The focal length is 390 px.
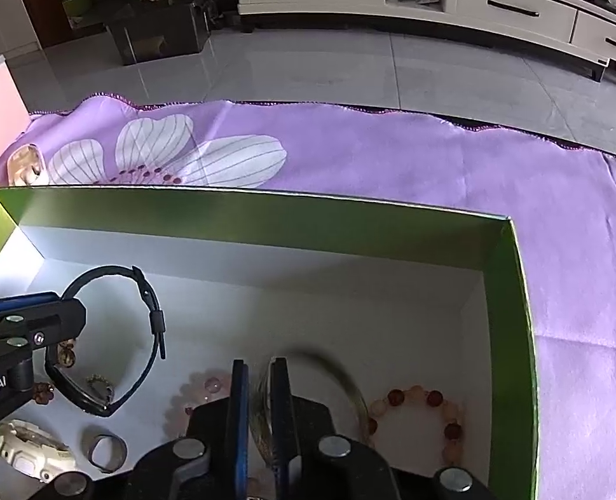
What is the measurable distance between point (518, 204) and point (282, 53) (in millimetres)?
1361

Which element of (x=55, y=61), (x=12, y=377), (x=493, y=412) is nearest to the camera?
(x=12, y=377)

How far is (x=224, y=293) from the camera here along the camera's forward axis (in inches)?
8.28

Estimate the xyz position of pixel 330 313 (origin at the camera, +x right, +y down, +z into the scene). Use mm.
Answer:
(12, 33, 200)

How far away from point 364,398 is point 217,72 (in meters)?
1.40

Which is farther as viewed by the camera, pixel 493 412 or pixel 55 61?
pixel 55 61

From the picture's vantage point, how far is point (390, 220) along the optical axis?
15.6 cm

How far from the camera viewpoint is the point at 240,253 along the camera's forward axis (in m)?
0.19

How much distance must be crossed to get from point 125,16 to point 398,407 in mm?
1717

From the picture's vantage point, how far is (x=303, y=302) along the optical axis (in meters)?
0.20

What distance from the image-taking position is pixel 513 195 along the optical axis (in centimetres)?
25.7

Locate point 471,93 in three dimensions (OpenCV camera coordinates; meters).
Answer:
(0.571, -0.536, 1.188)

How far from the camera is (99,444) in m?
0.16

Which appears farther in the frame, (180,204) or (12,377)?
(180,204)

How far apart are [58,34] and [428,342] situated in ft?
9.29

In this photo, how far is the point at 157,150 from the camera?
0.30m

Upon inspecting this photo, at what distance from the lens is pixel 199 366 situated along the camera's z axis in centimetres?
18.4

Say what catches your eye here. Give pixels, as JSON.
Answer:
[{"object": "ring", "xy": [104, 453]}, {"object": "silver bangle", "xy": [332, 367]}, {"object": "red bead bracelet", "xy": [421, 412]}]
